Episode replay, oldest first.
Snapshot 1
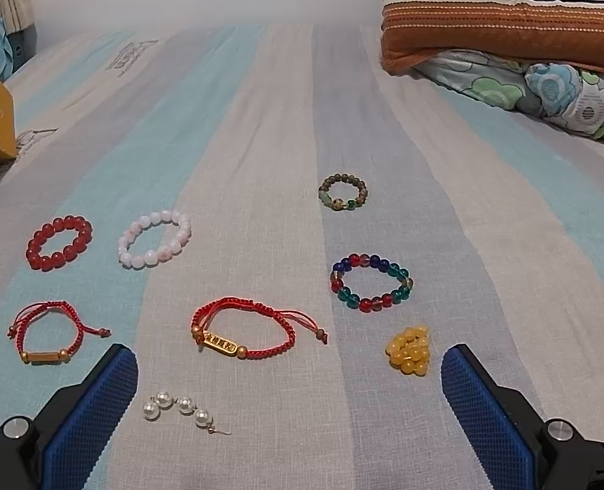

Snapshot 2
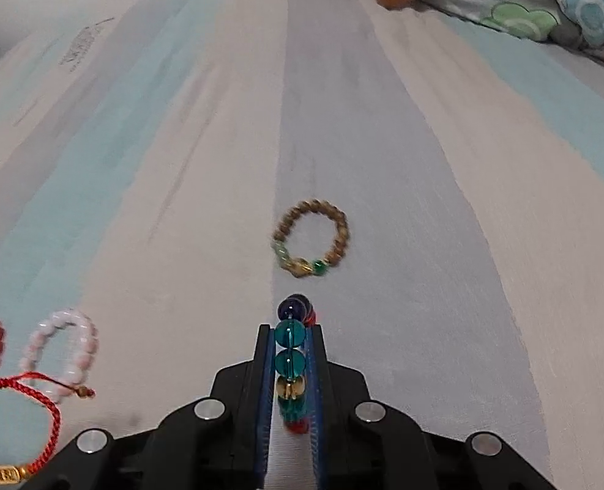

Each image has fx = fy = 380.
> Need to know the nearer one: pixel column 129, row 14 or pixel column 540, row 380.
pixel column 540, row 380
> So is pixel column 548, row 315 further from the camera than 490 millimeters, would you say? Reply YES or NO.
NO
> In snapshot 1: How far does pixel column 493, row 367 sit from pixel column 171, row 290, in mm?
approx. 259 millimeters
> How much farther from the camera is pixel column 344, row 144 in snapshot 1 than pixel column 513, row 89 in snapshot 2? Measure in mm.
126 millimeters
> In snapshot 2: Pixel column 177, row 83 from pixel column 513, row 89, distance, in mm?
approx. 458 millimeters
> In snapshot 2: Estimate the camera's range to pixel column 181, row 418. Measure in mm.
approx. 70 millimeters
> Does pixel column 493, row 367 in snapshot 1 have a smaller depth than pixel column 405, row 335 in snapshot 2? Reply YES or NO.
NO
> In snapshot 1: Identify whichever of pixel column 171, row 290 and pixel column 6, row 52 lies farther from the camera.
pixel column 6, row 52
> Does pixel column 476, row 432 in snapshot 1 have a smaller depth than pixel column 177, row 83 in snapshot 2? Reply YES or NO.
YES
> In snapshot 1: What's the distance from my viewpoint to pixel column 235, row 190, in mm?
approx. 407 millimeters
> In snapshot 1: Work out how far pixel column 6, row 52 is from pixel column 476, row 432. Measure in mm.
approx. 1551 millimeters
